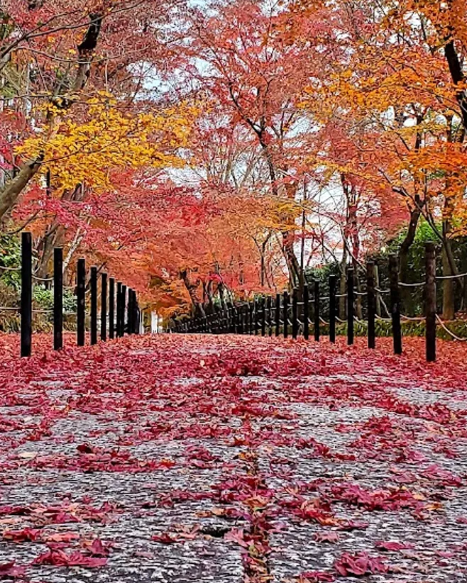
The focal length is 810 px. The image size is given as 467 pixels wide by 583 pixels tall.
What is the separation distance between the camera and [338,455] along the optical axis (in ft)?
11.0

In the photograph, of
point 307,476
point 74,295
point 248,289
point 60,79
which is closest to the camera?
point 307,476

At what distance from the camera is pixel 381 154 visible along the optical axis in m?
14.4

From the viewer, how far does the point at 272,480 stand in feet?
9.41

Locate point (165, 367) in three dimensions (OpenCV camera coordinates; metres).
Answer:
(-0.65, 0.72, 7.88)

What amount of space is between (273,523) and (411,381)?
192 inches

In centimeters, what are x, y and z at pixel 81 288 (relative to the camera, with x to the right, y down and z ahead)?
(-219, -5, 1180)

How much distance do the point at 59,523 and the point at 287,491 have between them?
0.77 m

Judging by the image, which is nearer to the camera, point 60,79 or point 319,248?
point 60,79

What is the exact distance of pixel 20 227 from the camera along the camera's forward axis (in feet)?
55.1

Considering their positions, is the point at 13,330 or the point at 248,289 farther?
the point at 248,289

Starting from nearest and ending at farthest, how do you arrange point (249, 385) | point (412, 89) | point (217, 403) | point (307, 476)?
point (307, 476) → point (217, 403) → point (249, 385) → point (412, 89)

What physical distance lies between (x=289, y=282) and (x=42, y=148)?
44.2 feet

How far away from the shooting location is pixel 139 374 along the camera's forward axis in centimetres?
706

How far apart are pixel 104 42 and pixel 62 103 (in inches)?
81.1

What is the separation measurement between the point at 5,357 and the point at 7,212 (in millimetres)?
5149

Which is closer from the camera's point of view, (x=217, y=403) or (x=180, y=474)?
(x=180, y=474)

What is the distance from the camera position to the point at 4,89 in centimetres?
1684

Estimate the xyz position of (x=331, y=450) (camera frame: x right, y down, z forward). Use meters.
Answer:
(0.42, 0.67, 3.50)

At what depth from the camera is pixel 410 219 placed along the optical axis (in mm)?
17458

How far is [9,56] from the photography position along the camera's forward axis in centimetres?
1290

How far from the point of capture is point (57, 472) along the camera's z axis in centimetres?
301

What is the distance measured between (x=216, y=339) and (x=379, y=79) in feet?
22.9
